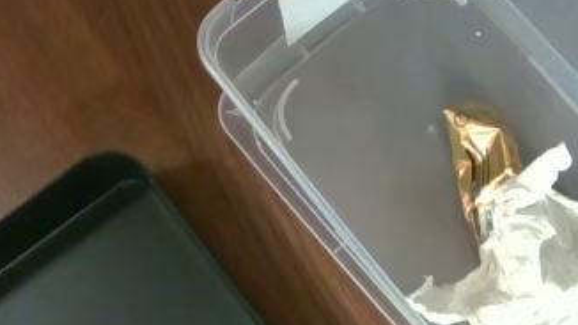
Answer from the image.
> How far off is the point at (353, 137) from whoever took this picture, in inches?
Approximately 14.0 inches
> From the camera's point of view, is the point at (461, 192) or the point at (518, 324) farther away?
The point at (461, 192)
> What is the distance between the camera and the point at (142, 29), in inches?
Approximately 14.9 inches
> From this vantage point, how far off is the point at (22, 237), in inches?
Approximately 13.4 inches
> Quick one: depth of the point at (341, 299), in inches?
Approximately 13.4 inches
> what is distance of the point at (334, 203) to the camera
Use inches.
Approximately 13.7 inches
